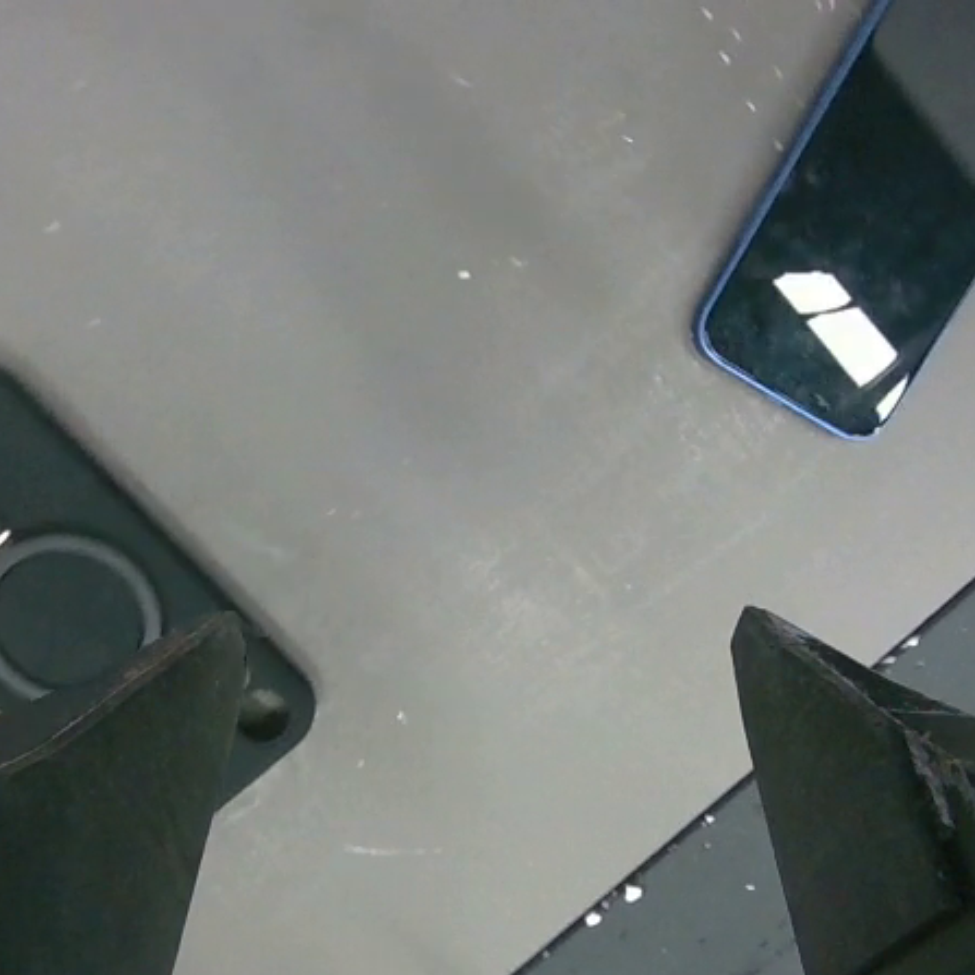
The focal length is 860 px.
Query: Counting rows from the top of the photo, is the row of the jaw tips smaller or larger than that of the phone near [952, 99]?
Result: larger
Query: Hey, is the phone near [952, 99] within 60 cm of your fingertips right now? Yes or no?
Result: yes
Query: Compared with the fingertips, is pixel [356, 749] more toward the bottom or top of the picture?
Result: bottom
